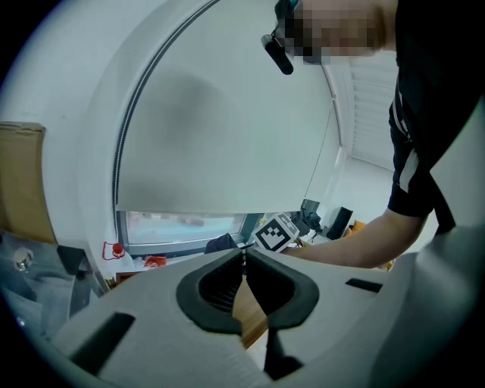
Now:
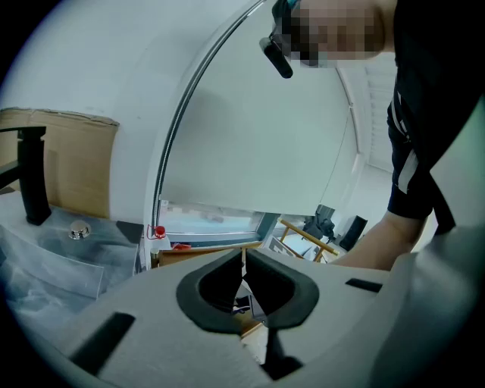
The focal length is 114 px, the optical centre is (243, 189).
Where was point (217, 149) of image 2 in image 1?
[180, 144]
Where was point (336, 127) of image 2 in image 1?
[319, 119]
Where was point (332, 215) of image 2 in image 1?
[317, 208]
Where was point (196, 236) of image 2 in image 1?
[172, 245]
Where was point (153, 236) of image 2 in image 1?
[111, 255]
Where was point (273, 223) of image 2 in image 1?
[256, 223]
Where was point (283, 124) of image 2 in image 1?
[261, 113]
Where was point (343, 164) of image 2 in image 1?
[327, 157]
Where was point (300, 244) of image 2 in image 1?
hidden
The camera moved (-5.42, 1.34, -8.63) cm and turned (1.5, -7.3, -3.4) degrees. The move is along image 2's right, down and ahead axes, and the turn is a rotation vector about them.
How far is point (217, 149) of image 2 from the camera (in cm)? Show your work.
Same point in image 1: (180, 144)
Lens distortion: too large to triangulate
Depth by eye ≈ 48.3 cm
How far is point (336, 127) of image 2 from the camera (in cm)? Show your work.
Same point in image 1: (319, 119)
Lens distortion: too large to triangulate
Depth by eye ≈ 107.5 cm
